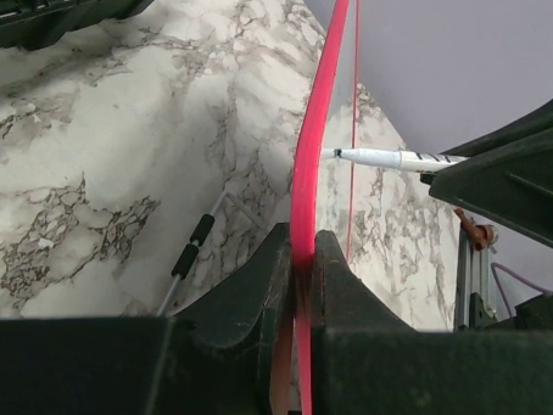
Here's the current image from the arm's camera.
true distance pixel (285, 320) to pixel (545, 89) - 82.4 centimeters
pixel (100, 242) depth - 31.0 centimeters
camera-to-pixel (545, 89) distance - 74.3 centimeters
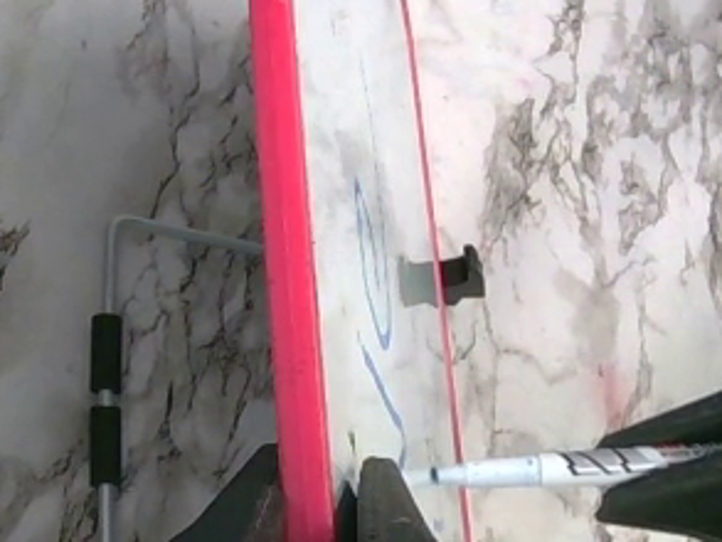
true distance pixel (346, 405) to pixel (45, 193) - 23.3 centimeters
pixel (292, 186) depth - 13.2 centimeters
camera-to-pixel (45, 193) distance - 33.9 centimeters
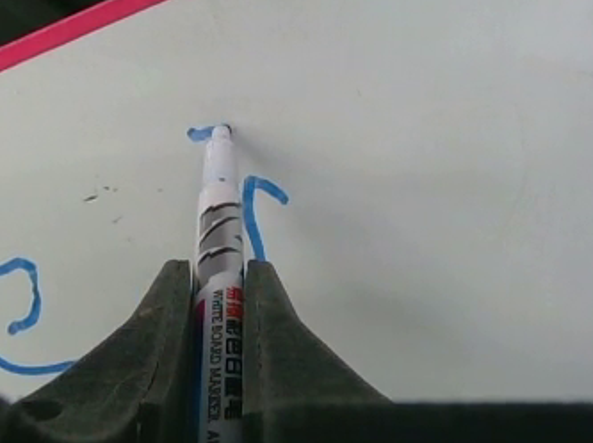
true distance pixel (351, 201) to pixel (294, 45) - 4.3 centimeters
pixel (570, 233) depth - 18.5 centimeters
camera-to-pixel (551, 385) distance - 20.2 centimeters
